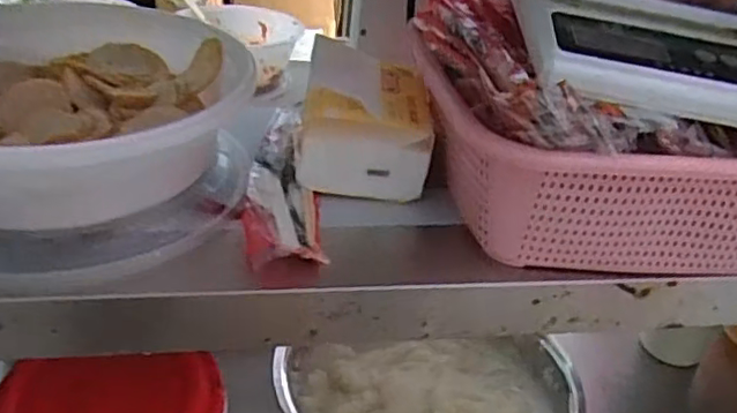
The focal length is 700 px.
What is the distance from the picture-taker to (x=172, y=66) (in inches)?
20.87

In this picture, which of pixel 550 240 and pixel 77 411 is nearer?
pixel 550 240

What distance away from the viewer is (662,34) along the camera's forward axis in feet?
1.372

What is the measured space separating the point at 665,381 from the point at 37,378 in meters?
0.705

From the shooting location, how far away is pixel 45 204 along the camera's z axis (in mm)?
384

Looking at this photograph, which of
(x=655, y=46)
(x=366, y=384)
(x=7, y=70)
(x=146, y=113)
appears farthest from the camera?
(x=366, y=384)

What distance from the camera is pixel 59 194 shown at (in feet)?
1.263

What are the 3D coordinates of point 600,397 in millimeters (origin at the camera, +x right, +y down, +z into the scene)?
(286, 236, 868)

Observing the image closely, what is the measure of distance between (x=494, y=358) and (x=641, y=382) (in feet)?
0.820

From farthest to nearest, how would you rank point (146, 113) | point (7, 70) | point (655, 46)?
point (7, 70) → point (146, 113) → point (655, 46)

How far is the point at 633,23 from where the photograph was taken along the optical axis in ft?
1.372

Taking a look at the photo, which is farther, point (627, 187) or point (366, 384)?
point (366, 384)

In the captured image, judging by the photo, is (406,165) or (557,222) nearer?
(557,222)

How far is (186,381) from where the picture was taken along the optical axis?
0.535 metres

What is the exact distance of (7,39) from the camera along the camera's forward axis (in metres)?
0.498

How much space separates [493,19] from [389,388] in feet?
1.155

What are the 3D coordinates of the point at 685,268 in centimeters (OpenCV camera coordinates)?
(20.4, 4.0, 45.4)

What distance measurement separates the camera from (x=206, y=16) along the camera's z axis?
94.0 cm

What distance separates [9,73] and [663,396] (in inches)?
30.99

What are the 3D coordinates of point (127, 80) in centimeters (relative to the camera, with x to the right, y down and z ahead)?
(-16.5, -8.6, 48.1)

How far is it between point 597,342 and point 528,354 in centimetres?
18.5

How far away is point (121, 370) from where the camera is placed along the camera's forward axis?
0.543 m

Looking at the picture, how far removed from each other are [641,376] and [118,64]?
2.288 ft
